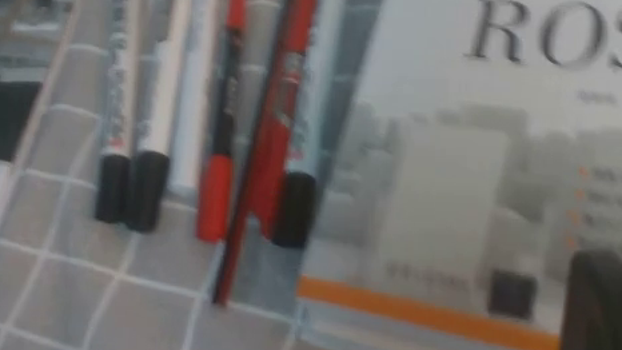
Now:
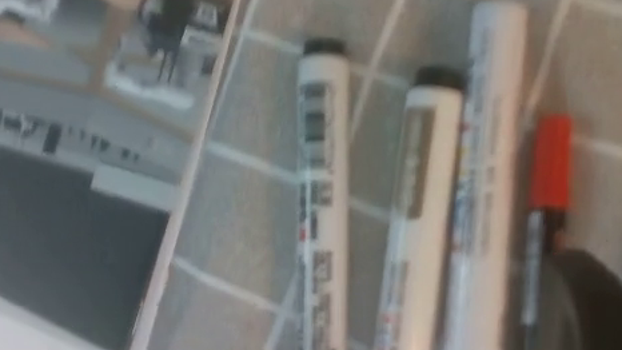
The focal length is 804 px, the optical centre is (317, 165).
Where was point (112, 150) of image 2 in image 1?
[12, 60]
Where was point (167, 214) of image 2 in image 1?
[40, 83]
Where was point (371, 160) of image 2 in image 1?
[151, 33]
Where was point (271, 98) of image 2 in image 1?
[101, 17]
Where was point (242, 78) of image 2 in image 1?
[87, 11]
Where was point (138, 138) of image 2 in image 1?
[27, 51]
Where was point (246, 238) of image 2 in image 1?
[83, 85]
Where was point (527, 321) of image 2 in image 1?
[220, 78]
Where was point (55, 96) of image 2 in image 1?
out of view
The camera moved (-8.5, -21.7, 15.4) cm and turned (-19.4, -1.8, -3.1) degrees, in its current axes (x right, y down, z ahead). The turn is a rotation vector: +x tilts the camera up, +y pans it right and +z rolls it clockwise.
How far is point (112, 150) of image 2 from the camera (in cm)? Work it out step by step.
Match in image 1: (12, 60)
Lens distortion: small
Corrected for the turn = (12, 60) rotated by (19.4, 1.8, 3.1) degrees = (22, -257)
Shift in y = -257 - 150 = -407 px
Pixels from centre = -257 - 165 = -422 px
Depth = (focal length * move down - pixels from centre * move ahead) / shift = (804 * (-21.7) - (-422) * 15.4) / (-407) = (-17446.8 - (-6498.8)) / (-407) = -10948 / (-407) = 26.9 cm
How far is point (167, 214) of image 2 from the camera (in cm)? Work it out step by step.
Match in image 1: (40, 83)
Lens distortion: small
Corrected for the turn = (40, 83) rotated by (19.4, 1.8, 3.1) degrees = (55, -227)
Shift in y = -227 - 214 = -441 px
Pixels from centre = -227 - 165 = -392 px
Depth = (focal length * move down - pixels from centre * move ahead) / shift = (804 * (-21.7) - (-392) * 15.4) / (-441) = (-17446.8 - (-6036.8)) / (-441) = -11410 / (-441) = 25.9 cm
